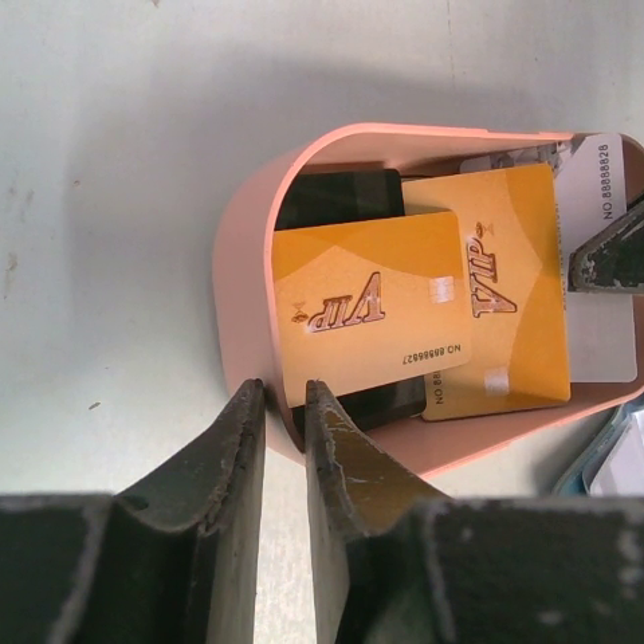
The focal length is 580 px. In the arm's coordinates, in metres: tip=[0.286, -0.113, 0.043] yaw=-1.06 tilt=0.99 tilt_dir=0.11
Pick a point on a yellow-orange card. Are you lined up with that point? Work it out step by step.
Yellow-orange card: pixel (372, 302)
Where the gripper would land if lowered straight down: (223, 380)
Error right in the picture ≈ 0.043 m
Error up in the picture ≈ 0.025 m
Picture right, in the arm's axes = (cos(yaw), sin(yaw)) = (cos(-1.06), sin(-1.06)) = (0.489, -0.872)
Picture up, in the arm's axes = (-sin(yaw), cos(yaw)) = (0.872, 0.489)
Move = error right × picture right + error up × picture up = 0.043 × (0.489, -0.872) + 0.025 × (0.872, 0.489) = (0.043, -0.025) m
Target = tip + move = (0.286, -0.113) + (0.043, -0.025) = (0.329, -0.138) m
Distance to move = √(0.043² + (-0.025)²) = 0.050 m
Lined up (within 0.02 m)? 0.050 ≥ 0.02, so no
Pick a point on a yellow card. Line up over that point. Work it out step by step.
Yellow card: pixel (514, 376)
Where the gripper would land if lowered straight down: (223, 380)
Error right in the picture ≈ 0.097 m
Error up in the picture ≈ -0.001 m
Picture right, in the arm's axes = (cos(yaw), sin(yaw)) = (cos(-1.06), sin(-1.06)) = (0.489, -0.872)
Picture up, in the arm's axes = (-sin(yaw), cos(yaw)) = (0.872, 0.489)
Move = error right × picture right + error up × picture up = 0.097 × (0.489, -0.872) + (-0.001) × (0.872, 0.489) = (0.047, -0.085) m
Target = tip + move = (0.286, -0.113) + (0.047, -0.085) = (0.333, -0.198) m
Distance to move = √(0.047² + (-0.085)²) = 0.097 m
Lined up before moving (within 0.02 m)? 0.097 ≥ 0.02, so no
